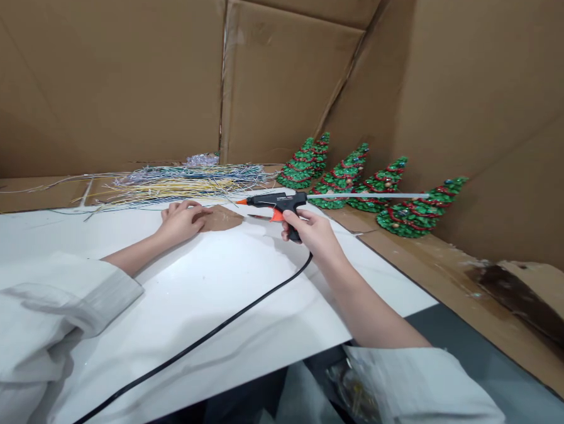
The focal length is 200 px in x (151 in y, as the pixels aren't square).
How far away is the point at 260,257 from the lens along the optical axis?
345 mm

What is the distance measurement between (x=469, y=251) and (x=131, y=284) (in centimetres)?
62.0

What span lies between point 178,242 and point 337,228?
0.332 m

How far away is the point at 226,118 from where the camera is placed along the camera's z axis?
1.649 feet

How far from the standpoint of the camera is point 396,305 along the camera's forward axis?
13.18 inches

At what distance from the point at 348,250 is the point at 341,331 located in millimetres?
178

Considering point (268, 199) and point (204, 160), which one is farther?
point (204, 160)

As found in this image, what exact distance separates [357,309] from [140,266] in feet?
0.975

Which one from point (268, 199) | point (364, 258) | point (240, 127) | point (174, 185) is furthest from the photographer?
point (240, 127)

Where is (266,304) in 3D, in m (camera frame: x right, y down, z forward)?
(-0.022, 0.170, 0.278)

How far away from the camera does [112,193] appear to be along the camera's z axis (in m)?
0.382

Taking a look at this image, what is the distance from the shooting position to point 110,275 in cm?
20.4

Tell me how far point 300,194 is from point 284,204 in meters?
0.033

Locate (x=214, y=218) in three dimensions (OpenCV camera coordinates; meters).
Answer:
(-0.141, 0.020, 0.393)

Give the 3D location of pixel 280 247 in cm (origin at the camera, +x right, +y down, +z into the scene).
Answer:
(-0.6, 8.8, 37.9)

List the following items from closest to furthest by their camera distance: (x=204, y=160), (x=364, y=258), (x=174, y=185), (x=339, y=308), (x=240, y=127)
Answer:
1. (x=339, y=308)
2. (x=364, y=258)
3. (x=174, y=185)
4. (x=240, y=127)
5. (x=204, y=160)

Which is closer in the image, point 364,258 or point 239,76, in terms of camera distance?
point 364,258

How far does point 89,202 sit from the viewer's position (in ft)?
1.141

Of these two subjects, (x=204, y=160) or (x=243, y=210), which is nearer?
(x=243, y=210)

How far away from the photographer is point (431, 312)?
37.2cm

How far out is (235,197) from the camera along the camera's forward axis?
480 millimetres

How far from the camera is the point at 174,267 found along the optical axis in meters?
0.283

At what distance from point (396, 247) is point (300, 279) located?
23.1 centimetres
